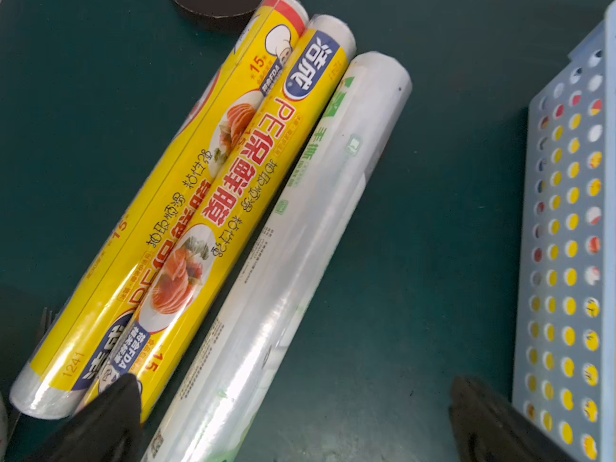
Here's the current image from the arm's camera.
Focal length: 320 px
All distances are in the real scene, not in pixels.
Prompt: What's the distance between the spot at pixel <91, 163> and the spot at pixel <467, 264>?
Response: approximately 29.6 cm

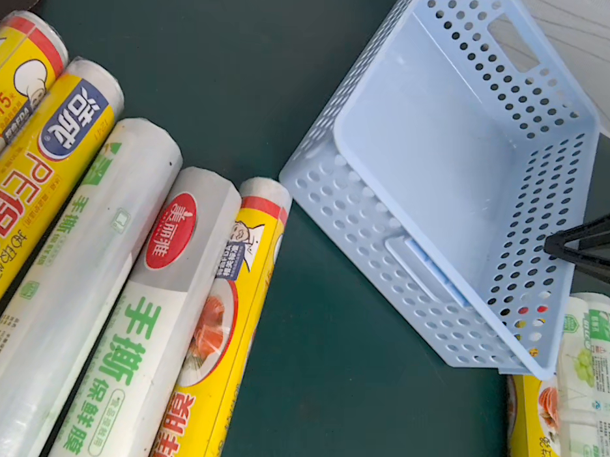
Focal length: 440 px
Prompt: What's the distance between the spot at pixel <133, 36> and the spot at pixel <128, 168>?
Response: approximately 13.4 cm

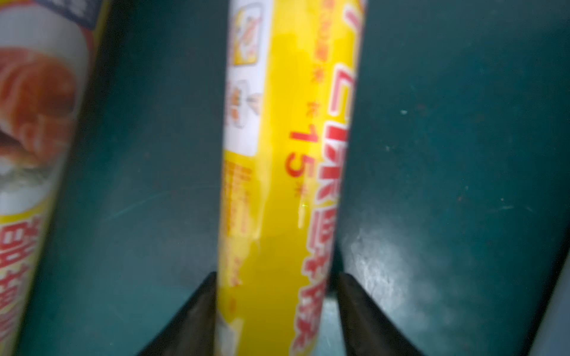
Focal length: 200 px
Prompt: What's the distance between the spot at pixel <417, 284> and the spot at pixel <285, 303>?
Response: approximately 6.8 cm

